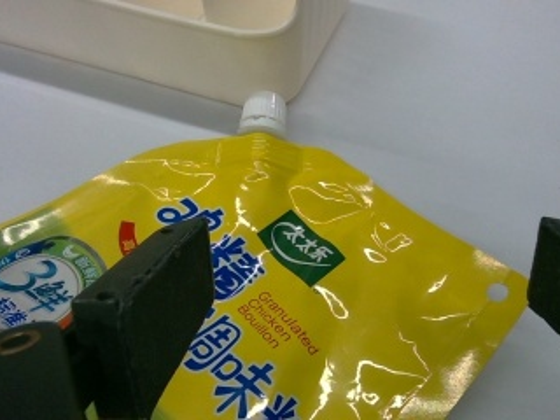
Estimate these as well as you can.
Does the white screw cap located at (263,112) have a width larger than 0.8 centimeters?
yes
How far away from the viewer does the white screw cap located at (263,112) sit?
Approximately 16.5 centimeters.
